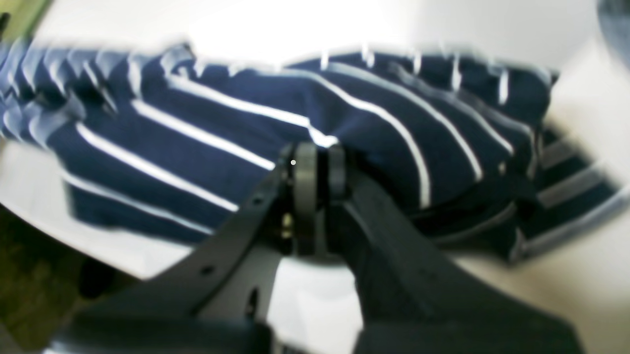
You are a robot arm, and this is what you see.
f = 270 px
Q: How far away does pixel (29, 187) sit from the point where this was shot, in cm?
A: Roughly 38.5 cm.
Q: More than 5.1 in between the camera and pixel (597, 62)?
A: Yes.
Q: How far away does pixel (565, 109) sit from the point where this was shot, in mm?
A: Roughly 212 mm.
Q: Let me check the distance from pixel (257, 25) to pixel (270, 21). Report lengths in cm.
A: Roughly 1.8 cm.
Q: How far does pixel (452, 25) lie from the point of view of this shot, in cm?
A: Roughly 25.5 cm.
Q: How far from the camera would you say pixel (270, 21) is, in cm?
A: Roughly 32.1 cm.
